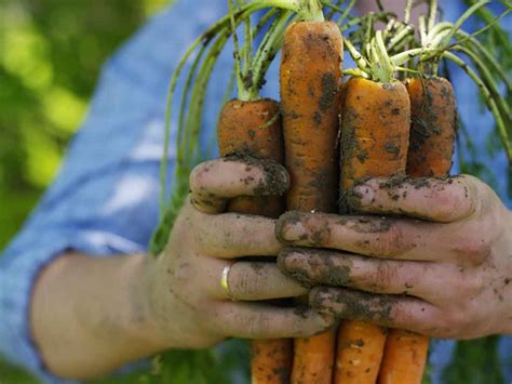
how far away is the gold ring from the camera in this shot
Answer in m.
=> It's roughly 0.627 m from the lens.
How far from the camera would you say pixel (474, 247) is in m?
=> Around 0.599 m.
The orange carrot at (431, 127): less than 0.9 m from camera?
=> Yes
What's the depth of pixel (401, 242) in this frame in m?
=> 0.590 m, roughly.
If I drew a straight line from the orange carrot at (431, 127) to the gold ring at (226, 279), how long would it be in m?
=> They're about 0.142 m apart.
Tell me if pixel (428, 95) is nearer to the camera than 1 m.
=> Yes
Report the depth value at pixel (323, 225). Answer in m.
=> I'd say 0.591 m.
